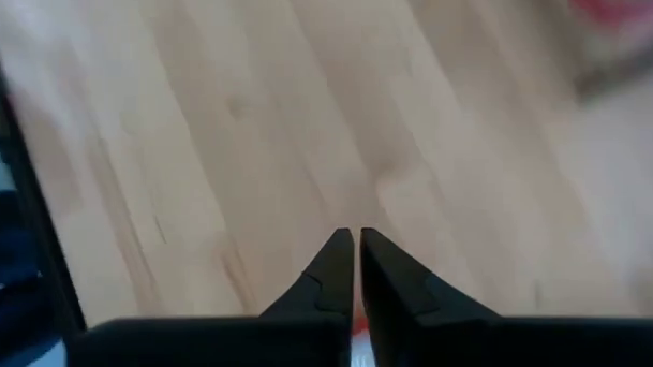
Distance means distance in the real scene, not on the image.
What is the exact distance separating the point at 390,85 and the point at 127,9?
0.967 ft

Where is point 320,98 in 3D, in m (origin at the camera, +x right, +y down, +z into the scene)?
(-0.006, -0.078, 0.318)

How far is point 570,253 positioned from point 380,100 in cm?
19.7

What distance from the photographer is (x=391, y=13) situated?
30.9 centimetres

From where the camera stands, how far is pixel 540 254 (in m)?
0.273

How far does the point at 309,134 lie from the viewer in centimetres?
31.8

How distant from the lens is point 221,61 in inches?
13.44

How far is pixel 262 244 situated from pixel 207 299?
7.8cm

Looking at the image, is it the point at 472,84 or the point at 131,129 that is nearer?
the point at 472,84

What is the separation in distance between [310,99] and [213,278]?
192mm

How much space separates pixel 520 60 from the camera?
0.932 ft

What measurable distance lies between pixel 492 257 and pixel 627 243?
9.7cm

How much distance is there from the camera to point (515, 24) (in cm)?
28.6

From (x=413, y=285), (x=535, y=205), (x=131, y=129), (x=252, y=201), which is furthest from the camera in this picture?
(x=131, y=129)

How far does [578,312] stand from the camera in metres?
0.265

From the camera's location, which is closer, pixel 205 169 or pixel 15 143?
pixel 205 169

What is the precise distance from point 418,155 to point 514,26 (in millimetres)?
132

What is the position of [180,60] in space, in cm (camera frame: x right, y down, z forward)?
(-14.8, -12.4, 35.1)

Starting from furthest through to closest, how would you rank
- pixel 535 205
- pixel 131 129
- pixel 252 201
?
pixel 131 129 > pixel 252 201 > pixel 535 205

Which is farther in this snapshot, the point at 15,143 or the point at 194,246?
the point at 15,143

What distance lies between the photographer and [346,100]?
0.313 meters

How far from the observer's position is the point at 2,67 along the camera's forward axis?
0.404 m

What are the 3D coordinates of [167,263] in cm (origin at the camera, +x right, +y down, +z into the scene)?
(-15.7, 7.9, 34.1)
